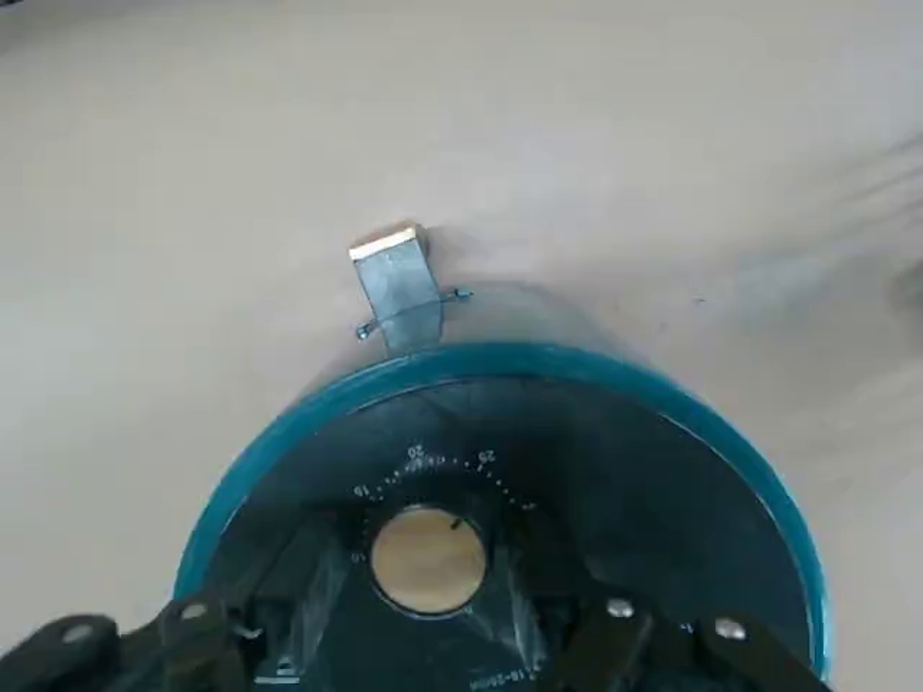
Prompt: What's the distance to the knob from the camera position?
A. 11.9 inches
B. 5.7 inches
Response: B

Prompt: How wide is the knob from the gripper's point of view?
A. 4.8 inches
B. 2.4 inches
C. 1.2 inches
D. 0.6 inches
Response: C

